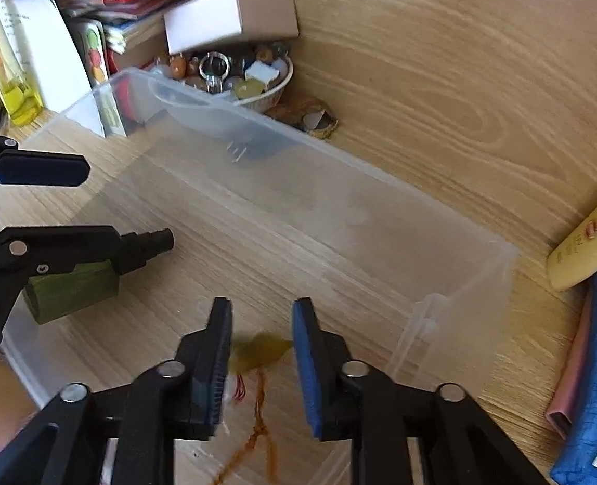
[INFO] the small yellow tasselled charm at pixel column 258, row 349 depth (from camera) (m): 0.164
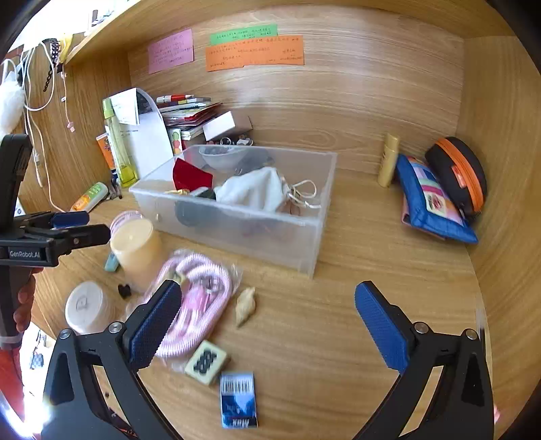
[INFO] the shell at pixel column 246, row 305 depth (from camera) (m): 0.182
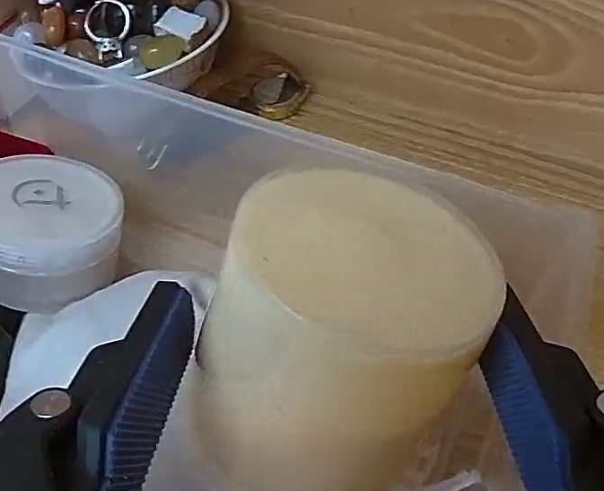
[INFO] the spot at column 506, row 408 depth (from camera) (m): 0.090
